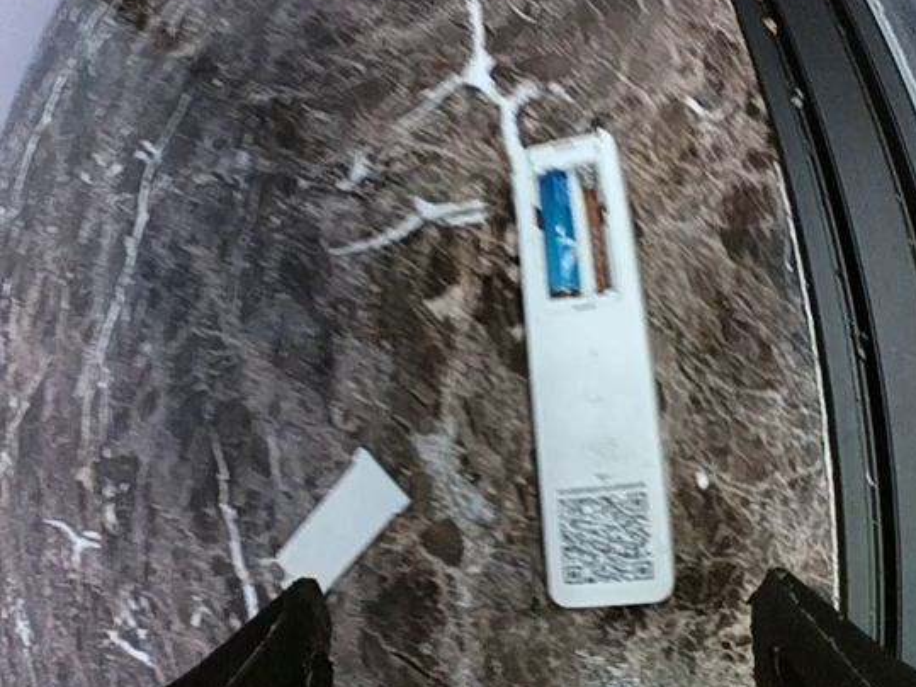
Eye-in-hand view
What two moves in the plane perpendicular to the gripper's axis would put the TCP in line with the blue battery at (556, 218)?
0.5 centimeters to the right, then 3.6 centimeters up
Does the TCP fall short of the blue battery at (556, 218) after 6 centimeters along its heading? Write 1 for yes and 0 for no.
1
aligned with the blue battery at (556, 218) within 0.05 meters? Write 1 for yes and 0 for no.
1
